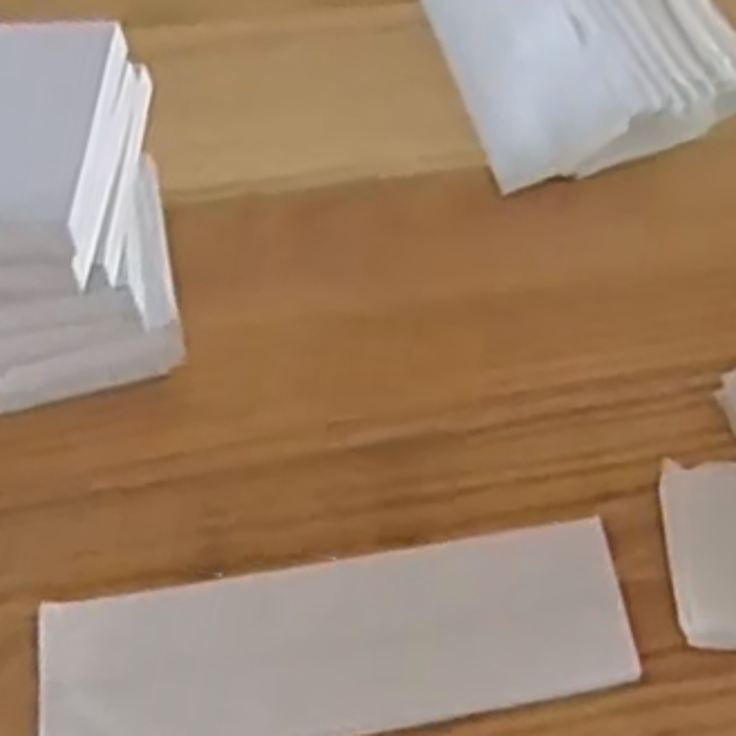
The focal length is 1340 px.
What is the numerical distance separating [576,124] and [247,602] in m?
0.326

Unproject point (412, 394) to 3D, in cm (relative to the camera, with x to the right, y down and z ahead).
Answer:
(2.2, 1.3, 66.6)

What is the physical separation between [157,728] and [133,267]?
19.8 cm

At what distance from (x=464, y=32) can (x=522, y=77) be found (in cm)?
5.4

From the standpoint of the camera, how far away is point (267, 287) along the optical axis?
698 mm

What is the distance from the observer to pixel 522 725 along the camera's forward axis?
565 mm

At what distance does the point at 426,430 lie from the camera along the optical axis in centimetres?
65.6

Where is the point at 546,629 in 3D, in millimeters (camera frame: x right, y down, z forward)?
(77, 111, 579)

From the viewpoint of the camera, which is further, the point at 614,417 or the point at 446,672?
the point at 614,417

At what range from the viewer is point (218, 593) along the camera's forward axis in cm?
58.4

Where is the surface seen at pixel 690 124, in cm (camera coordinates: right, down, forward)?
(17.9, -13.5, 72.9)

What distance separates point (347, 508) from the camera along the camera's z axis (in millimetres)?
638

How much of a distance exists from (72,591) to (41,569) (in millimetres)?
18

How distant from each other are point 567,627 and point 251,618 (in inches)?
5.27

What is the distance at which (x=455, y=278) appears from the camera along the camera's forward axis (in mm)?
690

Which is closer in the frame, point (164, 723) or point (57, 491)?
point (164, 723)

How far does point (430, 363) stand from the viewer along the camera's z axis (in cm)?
67.1

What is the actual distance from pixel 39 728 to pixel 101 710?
2.7 centimetres

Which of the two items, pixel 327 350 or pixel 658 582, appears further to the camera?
pixel 327 350

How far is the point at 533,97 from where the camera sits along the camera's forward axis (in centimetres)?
75.4

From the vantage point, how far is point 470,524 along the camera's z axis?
0.629 meters
